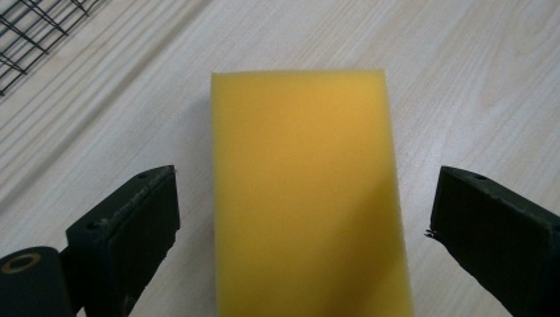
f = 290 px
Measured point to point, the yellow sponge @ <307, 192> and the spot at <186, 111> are 3 in apart.
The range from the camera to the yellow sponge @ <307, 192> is 4 in.
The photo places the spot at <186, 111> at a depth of 5 in.
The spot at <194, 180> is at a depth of 5 in.
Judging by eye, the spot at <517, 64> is 6 in from the camera.
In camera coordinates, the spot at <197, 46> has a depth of 6 in.
